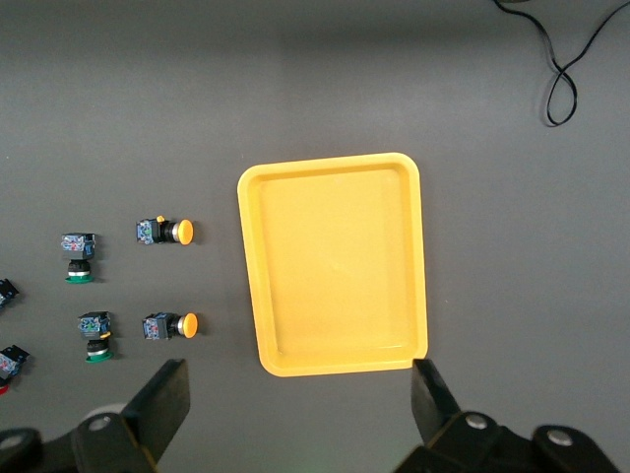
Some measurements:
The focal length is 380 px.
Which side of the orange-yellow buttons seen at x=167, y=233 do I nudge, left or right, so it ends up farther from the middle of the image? right
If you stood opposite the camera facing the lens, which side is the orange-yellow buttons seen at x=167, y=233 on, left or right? right
